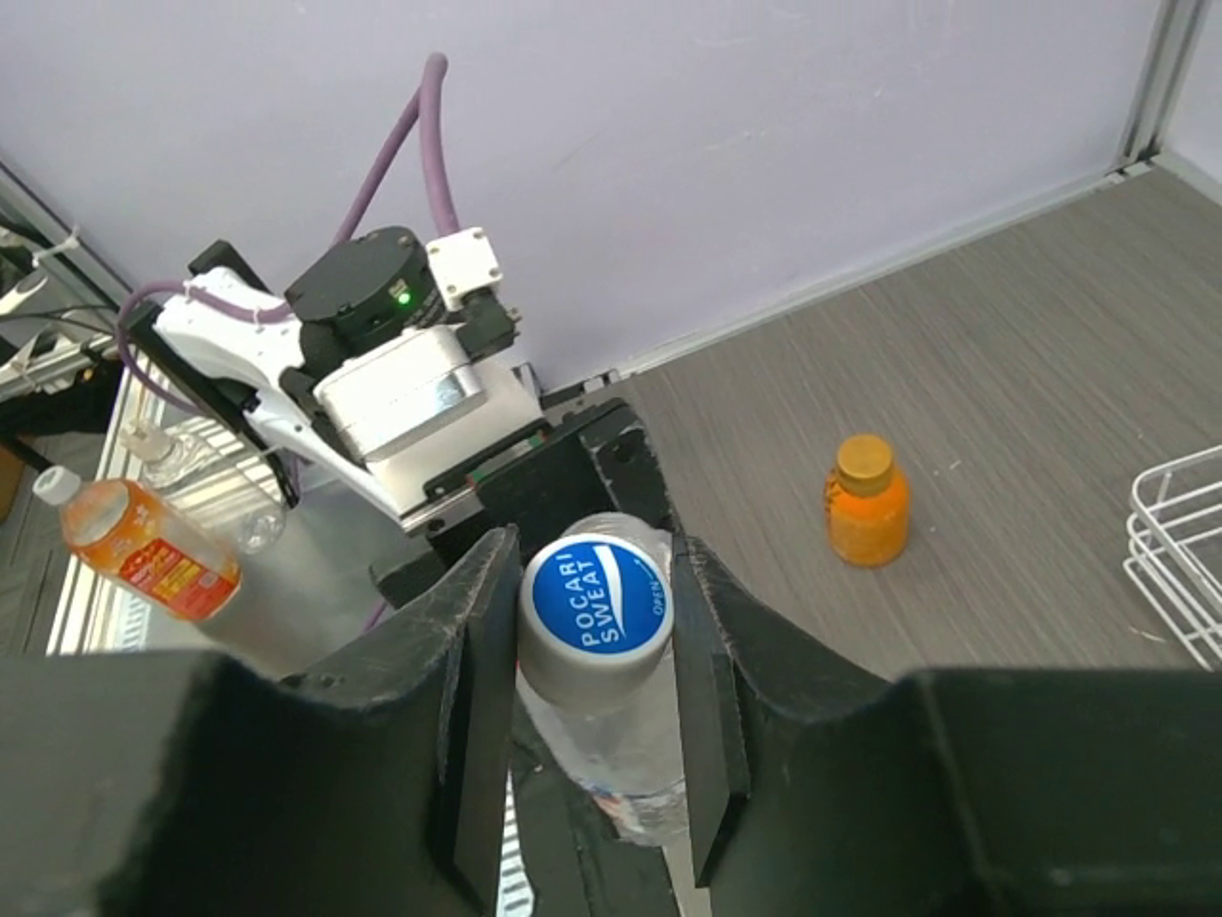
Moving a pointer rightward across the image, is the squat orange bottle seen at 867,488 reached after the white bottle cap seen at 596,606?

Yes.

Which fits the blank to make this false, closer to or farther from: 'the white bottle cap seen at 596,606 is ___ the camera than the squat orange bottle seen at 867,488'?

Farther from.

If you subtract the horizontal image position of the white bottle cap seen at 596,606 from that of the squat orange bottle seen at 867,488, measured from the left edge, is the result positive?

Yes.

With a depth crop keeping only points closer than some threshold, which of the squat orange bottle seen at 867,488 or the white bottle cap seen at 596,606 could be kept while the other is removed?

The white bottle cap.

